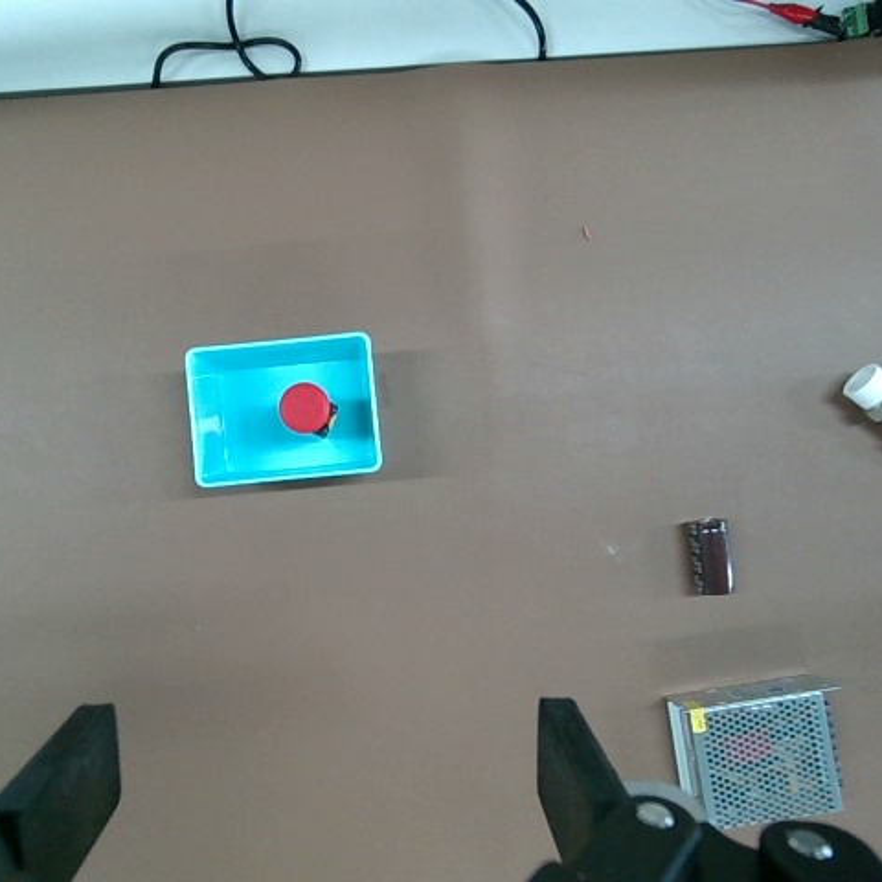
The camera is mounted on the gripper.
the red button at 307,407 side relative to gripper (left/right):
left
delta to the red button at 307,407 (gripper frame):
left: 4.2 cm / up: 6.1 cm / forward: 37.5 cm
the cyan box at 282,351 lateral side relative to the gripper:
left
